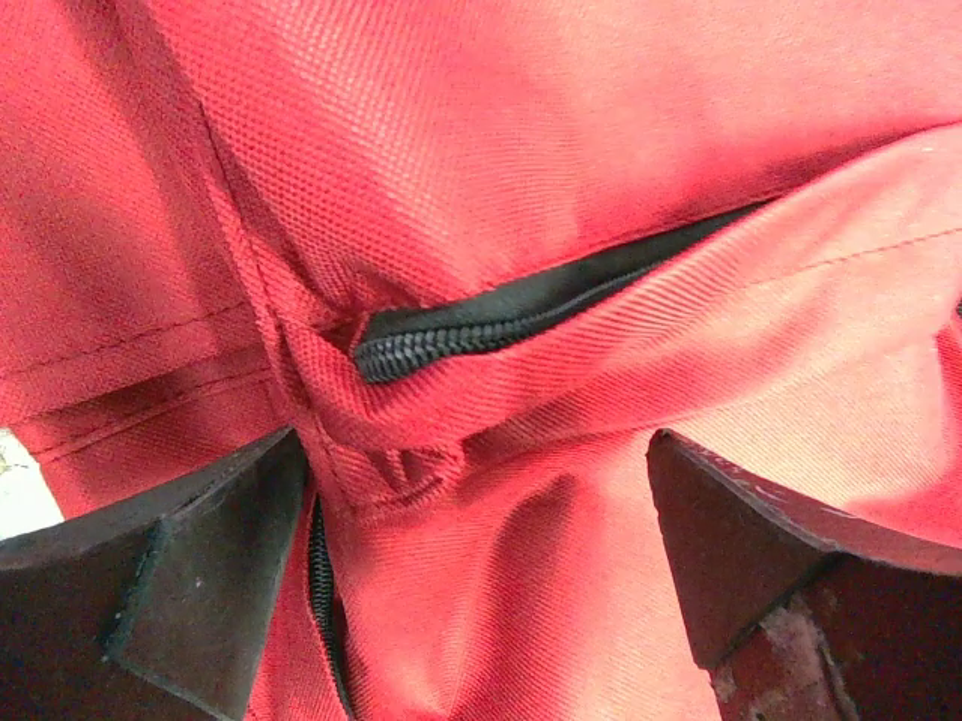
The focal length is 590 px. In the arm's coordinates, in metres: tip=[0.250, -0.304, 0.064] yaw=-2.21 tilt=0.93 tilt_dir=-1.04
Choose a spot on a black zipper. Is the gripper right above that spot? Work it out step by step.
Black zipper: at (496, 323)
Going straight down, the gripper lands at: (475, 441)
Error right in the picture ≈ -0.007 m (measured in the arm's xy plane; from this camera angle, the point appears right of the landing spot)
Error up in the picture ≈ 0.030 m
Picture right, in the arm's axes = (cos(yaw), sin(yaw)) = (cos(-2.21), sin(-2.21)) = (-0.597, -0.803)
Picture up, in the arm's axes = (-sin(yaw), cos(yaw)) = (0.803, -0.597)
Move = error right × picture right + error up × picture up = -0.007 × (-0.597, -0.803) + 0.030 × (0.803, -0.597) = (0.028, -0.012) m
Goal = tip + move = (0.250, -0.304) + (0.028, -0.012) = (0.278, -0.316) m
Distance to move = √(0.028² + (-0.012)²) = 0.030 m
Lined up (within 0.02 m)? 0.030 ≥ 0.02, so no
